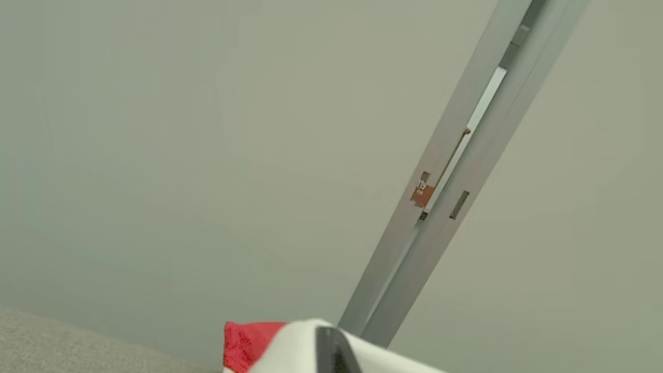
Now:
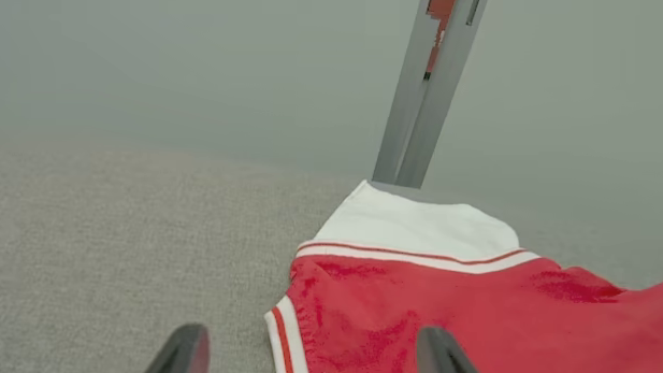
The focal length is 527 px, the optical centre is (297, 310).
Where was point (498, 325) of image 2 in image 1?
out of view
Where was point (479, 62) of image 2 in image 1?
[456, 258]
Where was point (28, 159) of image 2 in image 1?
out of view
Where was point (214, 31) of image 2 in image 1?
[175, 173]
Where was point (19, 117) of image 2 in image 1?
out of view
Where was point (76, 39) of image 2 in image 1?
[9, 149]
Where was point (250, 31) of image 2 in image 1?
[216, 182]
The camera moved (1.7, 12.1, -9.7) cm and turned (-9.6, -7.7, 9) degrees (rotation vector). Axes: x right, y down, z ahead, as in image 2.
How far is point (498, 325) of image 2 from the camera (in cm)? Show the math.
Match in image 1: out of view, so can't triangulate
Depth by eye ≈ 28.6 cm
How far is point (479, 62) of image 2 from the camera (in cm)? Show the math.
Match in image 1: (456, 258)
Lens distortion: small
Without the rotation = (456, 258) rotated by (9.6, 7.7, -9) degrees = (526, 129)
Disparity in y = 129 - 62 = 67 px
Pixels from centre = 129 - 310 = -181 px
Depth = (focal length × move down - pixels from centre × move ahead) / disparity = (527 × 12.1 - (-181) × (-9.7)) / 67 = (6376.7 - 1755.7) / 67 = 4621 / 67 = 69.0 cm
